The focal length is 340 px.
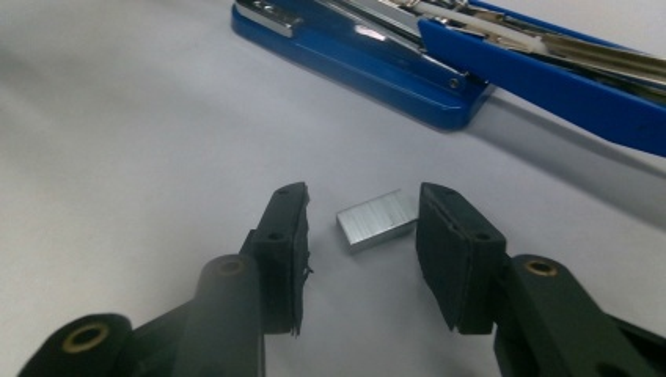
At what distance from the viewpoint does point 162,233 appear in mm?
117

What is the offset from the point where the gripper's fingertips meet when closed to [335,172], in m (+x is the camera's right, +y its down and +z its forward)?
(-0.008, -0.013, 0.017)

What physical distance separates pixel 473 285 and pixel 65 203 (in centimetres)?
13.9

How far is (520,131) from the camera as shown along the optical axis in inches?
5.40

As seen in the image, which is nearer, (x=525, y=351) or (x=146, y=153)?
(x=525, y=351)

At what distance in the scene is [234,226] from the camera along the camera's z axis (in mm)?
118

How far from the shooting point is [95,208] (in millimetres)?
124

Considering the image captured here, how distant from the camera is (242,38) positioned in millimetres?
175

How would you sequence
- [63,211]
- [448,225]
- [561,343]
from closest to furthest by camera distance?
[561,343] < [448,225] < [63,211]

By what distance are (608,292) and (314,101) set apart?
0.407ft

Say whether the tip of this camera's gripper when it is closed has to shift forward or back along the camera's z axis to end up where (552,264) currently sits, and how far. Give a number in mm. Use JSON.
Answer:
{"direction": "back", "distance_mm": 50}

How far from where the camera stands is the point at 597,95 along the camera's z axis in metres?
0.103

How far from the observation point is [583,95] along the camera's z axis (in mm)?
106

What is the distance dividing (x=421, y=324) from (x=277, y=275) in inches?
2.07

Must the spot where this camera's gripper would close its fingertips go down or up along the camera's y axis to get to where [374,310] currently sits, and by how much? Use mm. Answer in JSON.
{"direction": "down", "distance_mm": 30}

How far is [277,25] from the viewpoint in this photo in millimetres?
156

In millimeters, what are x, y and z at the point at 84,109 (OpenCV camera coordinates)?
(-111, -35, 151)

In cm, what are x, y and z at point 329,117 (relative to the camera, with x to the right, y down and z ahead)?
(-0.1, -3.0, 14.4)

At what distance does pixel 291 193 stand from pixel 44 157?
11.7 cm

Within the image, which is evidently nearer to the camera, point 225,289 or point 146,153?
point 225,289

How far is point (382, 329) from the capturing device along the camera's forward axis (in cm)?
9.9

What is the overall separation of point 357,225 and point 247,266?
0.050 metres

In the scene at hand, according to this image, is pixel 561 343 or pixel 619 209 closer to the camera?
pixel 561 343

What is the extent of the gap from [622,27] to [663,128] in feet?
0.361

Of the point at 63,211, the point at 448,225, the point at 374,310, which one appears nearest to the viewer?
the point at 448,225

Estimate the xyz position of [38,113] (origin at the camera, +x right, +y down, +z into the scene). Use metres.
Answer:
(-0.130, -0.033, 0.150)

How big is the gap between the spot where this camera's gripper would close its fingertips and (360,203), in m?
0.009
